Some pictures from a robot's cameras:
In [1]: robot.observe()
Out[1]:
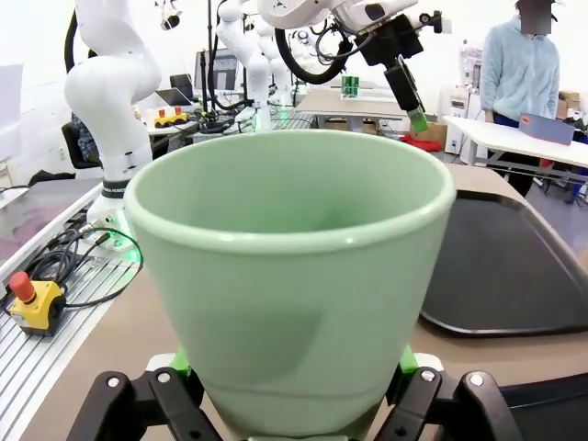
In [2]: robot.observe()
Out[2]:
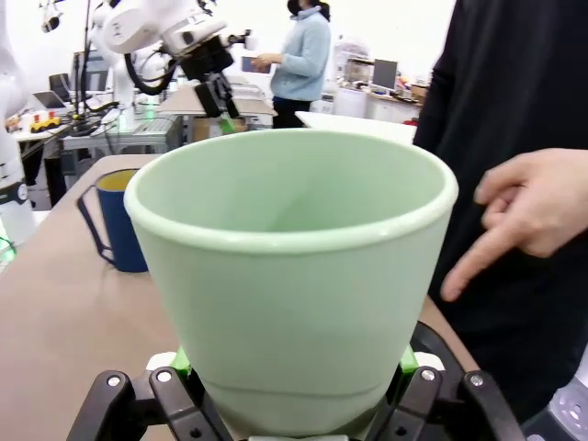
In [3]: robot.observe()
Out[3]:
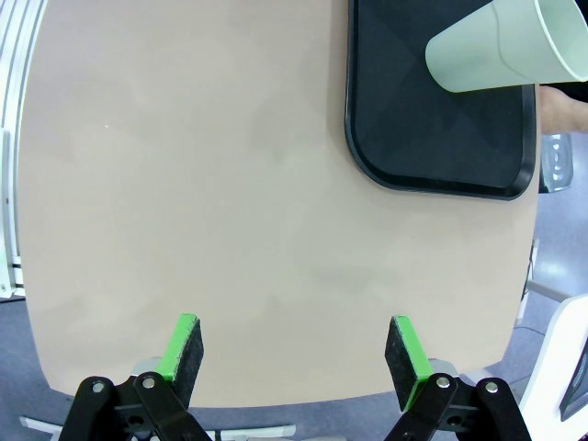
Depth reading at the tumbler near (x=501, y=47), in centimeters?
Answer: Looks like 19.5 cm.
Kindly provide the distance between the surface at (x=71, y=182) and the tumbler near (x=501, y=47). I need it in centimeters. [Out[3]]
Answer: About 38.1 cm apart.
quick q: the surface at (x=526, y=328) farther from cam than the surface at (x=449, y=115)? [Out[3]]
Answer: Yep
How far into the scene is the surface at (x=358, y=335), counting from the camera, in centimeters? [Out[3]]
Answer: Roughly 33.9 cm.
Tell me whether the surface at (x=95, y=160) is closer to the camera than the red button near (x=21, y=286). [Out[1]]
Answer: Nope
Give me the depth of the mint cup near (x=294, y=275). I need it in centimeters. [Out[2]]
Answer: Looks like 5.6 cm.
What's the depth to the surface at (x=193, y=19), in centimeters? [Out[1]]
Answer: Roughly 347.0 cm from the viewpoint.
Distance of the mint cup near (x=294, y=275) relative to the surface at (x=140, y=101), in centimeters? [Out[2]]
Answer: I'd say 265.1 cm.
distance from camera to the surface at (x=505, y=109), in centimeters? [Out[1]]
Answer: 144.3 cm, roughly.
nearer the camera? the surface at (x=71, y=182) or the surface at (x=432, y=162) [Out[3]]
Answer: I'd say the surface at (x=71, y=182).
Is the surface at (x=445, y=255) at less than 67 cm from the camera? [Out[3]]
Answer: Yep
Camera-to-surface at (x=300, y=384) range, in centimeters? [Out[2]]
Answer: I'd estimate 7.4 cm.
